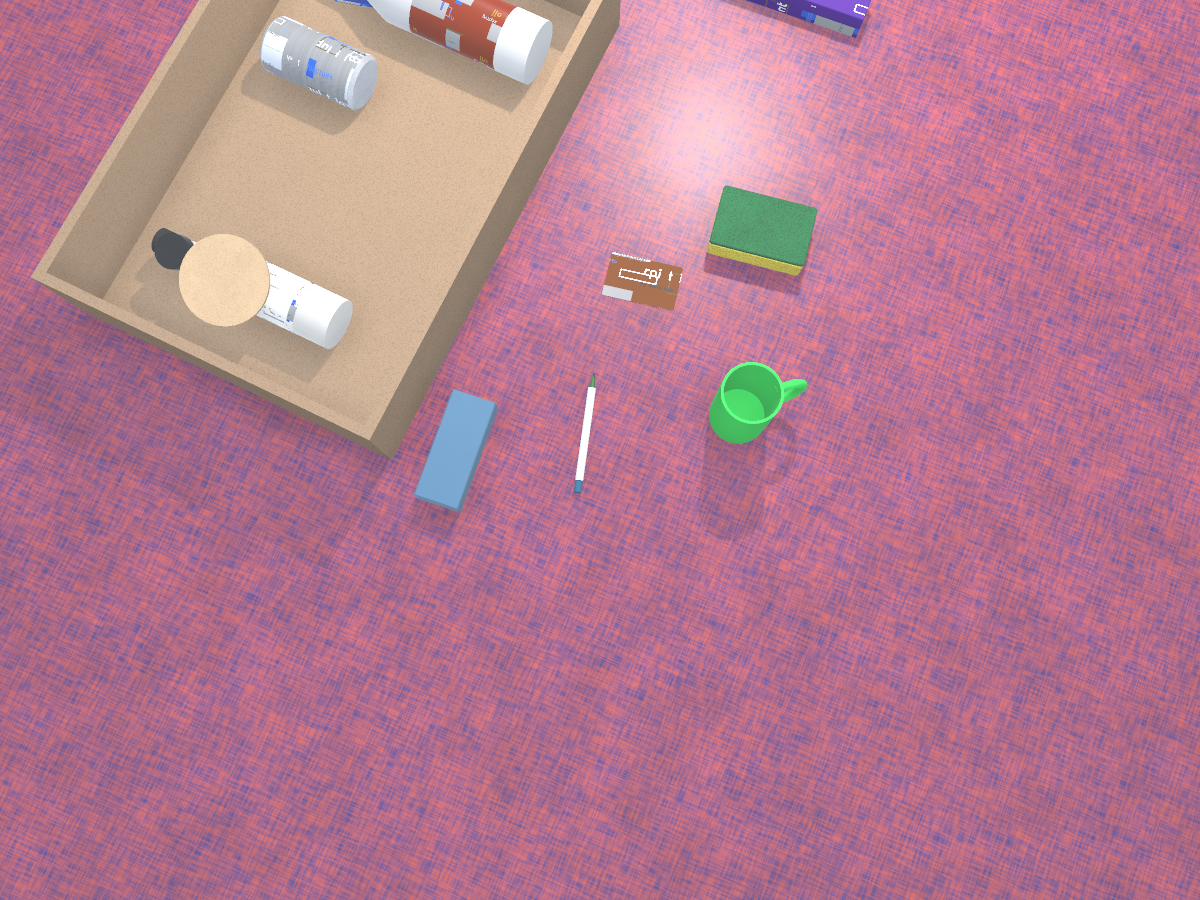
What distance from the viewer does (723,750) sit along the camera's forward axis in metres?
1.127

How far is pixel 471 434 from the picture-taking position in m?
1.154

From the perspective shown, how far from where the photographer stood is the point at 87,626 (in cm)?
114.6

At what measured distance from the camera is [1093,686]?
3.747 feet

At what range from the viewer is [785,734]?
3.709 feet

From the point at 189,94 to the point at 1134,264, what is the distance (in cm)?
111.4

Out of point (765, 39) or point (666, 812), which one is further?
point (765, 39)

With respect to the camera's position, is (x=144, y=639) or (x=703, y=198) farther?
(x=703, y=198)

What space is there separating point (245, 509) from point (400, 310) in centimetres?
28.5

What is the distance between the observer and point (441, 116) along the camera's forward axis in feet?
4.111

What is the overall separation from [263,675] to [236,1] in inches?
30.06

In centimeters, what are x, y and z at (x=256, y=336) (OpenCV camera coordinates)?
(-39.6, -13.1, 120.3)

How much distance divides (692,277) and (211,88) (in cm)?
60.7

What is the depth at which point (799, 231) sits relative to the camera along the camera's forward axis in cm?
119.5

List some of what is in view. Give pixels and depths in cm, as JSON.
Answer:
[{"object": "card", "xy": [642, 281], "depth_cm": 122.0}, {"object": "pen", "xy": [585, 436], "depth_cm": 117.8}]

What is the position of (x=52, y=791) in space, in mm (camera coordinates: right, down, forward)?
(-585, 365, 1115)

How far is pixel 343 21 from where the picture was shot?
1.274 m
